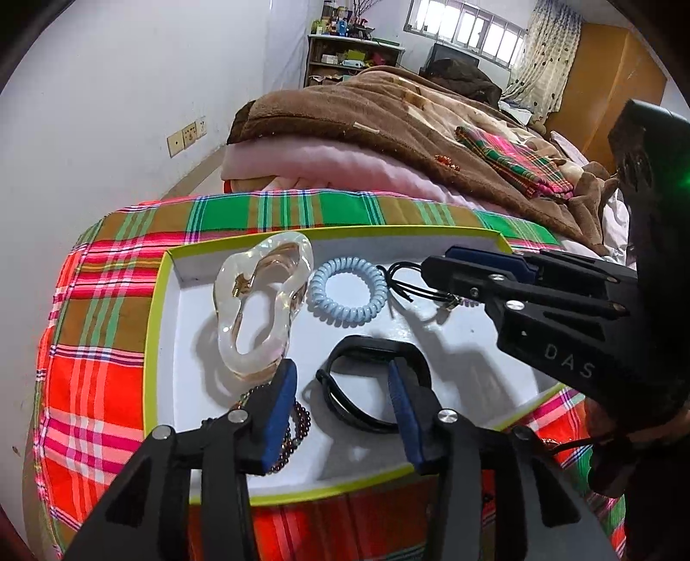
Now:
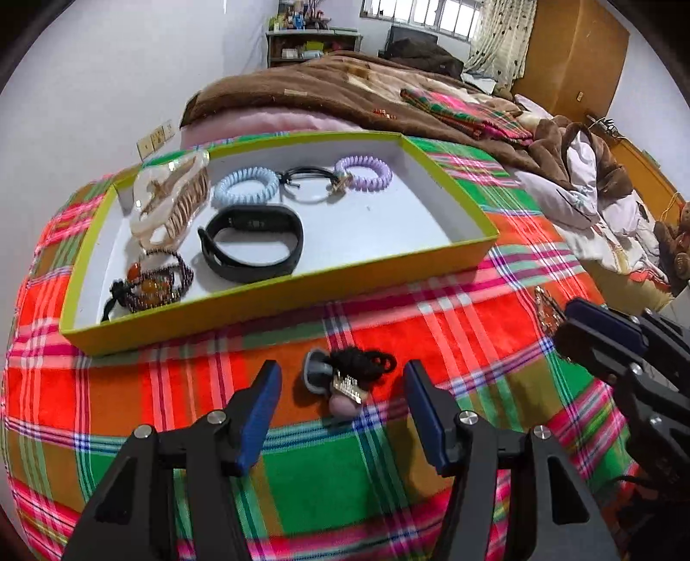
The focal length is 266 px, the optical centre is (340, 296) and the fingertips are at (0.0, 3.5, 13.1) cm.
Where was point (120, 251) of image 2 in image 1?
[187, 349]
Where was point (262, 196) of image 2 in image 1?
[373, 310]
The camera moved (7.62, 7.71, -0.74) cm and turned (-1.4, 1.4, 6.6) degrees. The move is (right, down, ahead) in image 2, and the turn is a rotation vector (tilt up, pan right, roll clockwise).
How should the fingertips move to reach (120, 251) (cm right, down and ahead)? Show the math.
Match in image 1: (187, 349)
Lens distortion: too large to triangulate
Estimated depth ≈ 15.1 cm
Right of the camera ≈ -17.1 cm
Down from the camera ≈ -3.5 cm
From the fingertips = (right, down, depth) - fingertips = (-17.1, -3.5, 15.1) - (0.0, 3.5, 13.1) = (-17.1, -7.0, 2.0) cm
Would closing now pinch that exact spot? no
